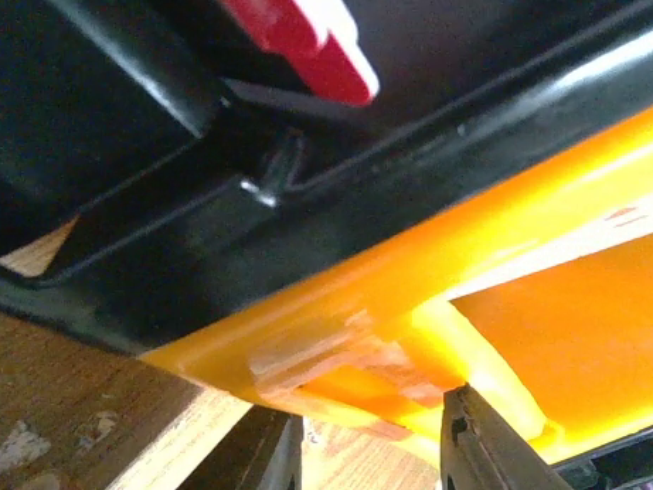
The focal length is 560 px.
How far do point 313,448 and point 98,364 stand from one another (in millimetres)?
65

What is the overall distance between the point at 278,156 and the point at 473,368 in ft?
0.193

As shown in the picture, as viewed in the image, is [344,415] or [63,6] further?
[344,415]

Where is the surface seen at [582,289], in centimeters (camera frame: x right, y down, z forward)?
(6.8, 1.2, 14.2)

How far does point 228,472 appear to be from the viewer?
67mm

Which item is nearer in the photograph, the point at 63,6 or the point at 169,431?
the point at 63,6

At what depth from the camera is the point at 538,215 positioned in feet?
0.164

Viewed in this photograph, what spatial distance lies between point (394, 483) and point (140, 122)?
0.162 m

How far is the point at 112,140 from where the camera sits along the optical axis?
0.130ft

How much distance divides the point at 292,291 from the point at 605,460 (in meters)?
0.227

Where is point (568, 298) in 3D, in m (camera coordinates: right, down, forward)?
(0.064, 0.014, 0.143)

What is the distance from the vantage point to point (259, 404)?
0.254ft

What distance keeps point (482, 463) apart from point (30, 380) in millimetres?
61

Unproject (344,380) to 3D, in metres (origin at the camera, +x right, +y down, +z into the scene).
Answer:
(0.003, 0.020, 0.082)

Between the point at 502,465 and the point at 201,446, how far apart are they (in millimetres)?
61

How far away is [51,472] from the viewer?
80 mm

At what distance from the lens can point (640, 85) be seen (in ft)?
0.131

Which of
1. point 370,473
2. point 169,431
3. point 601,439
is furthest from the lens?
point 370,473

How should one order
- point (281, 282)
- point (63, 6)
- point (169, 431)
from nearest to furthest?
point (63, 6) < point (281, 282) < point (169, 431)

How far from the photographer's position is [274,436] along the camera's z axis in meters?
0.079

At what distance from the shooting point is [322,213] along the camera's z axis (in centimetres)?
4.5

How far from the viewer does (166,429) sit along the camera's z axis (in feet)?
0.322

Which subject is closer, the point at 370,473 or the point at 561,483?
the point at 561,483
